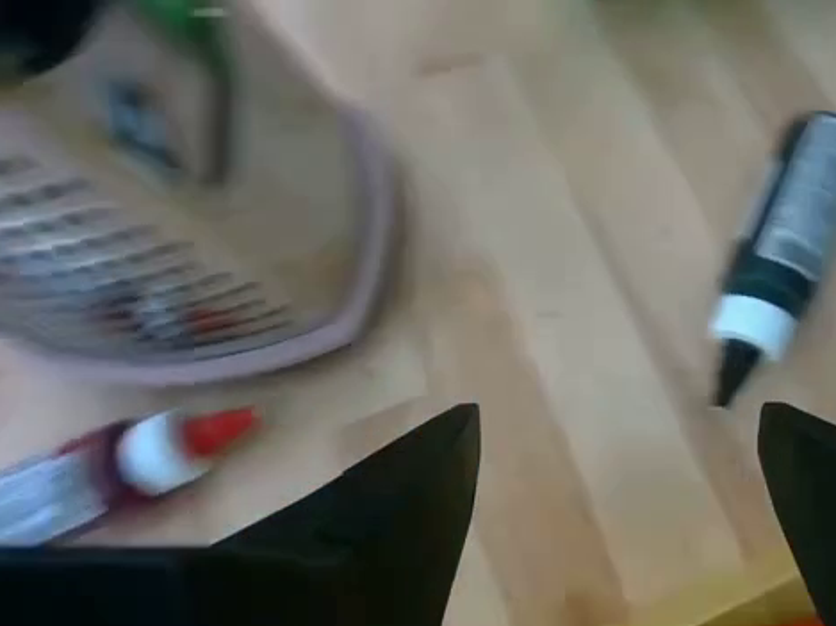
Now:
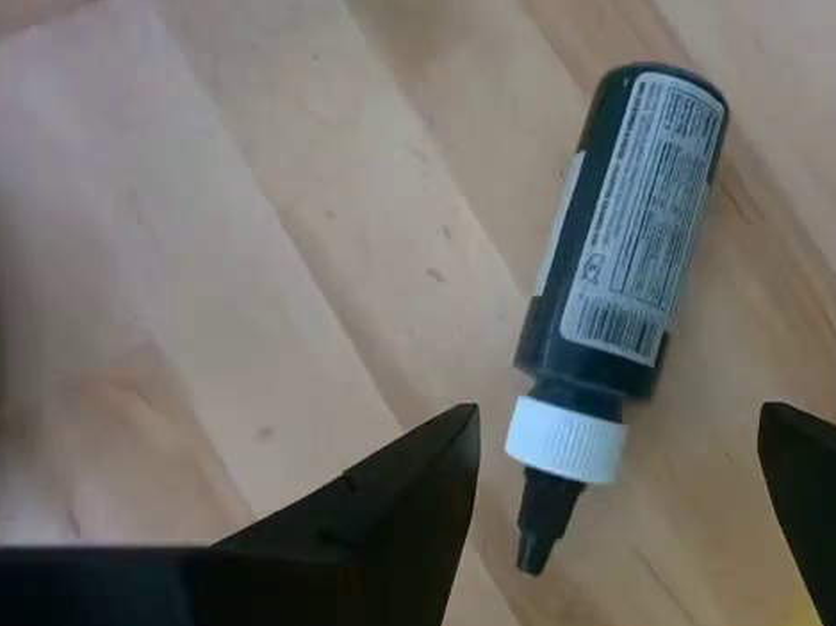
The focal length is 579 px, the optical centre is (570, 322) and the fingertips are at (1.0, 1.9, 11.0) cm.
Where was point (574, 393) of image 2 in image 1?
[765, 289]
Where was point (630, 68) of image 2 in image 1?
[807, 113]
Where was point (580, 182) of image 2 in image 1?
[772, 174]
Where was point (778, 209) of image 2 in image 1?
out of view
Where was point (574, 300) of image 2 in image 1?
[769, 235]
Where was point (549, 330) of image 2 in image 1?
[752, 253]
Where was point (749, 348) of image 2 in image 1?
out of view
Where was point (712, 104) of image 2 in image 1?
out of view
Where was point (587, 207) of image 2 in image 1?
[778, 186]
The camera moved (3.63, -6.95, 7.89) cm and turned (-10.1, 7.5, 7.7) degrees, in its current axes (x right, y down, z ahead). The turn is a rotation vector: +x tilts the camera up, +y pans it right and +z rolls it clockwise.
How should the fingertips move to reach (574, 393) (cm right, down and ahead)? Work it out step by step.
Match in image 1: (765, 289)
Lens distortion: small
Without the rotation = (765, 289) rotated by (10.1, -7.5, -7.7) degrees = (675, 167)
Parallax in y = 167 - 393 = -226 px
Pixels from centre = 167 - 322 = -155 px
Depth = (focal length * move down - pixels from centre * move ahead) / parallax = (579 * (-6.95) - (-155) * 7.89) / (-226) = (-4024.05 - (-1222.95)) / (-226) = -2801.1 / (-226) = 12.4 cm
Right of the camera = (x - centre x) * depth / focal length = (574 - 570) * 12.4 / 579 = 0.1 cm
Down from the camera = (y - centre y) * depth / focal length = (393 - 322) * 12.4 / 579 = 1.5 cm
From the fingertips = (right, down, depth) - fingertips = (0.1, 1.5, 12.4) - (1.0, 1.9, 11.0) = (-0.9, -0.4, 1.4) cm
Between the fingers? maybe
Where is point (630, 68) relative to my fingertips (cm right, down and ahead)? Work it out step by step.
Match in image 1: (807, 113)
Lens distortion: small
Without the rotation = (807, 113) rotated by (10.1, -7.5, -7.7) degrees = (701, -27)
Parallax in y = -27 - 68 = -95 px
Pixels from centre = -27 - 322 = -349 px
Depth = (focal length * move down - pixels from centre * move ahead) / parallax = (579 * (-6.95) - (-349) * 7.89) / (-95) = (-4024.05 - (-2753.61)) / (-95) = -1270.44 / (-95) = 13.4 cm
Right of the camera = (x - centre x) * depth / focal length = (630 - 570) * 13.4 / 579 = 1.4 cm
Down from the camera = (y - centre y) * depth / focal length = (68 - 322) * 13.4 / 579 = -5.9 cm
From the fingertips = (right, down, depth) - fingertips = (1.4, -5.9, 13.4) - (1.0, 1.9, 11.0) = (0.4, -7.8, 2.4) cm
Between the fingers? no
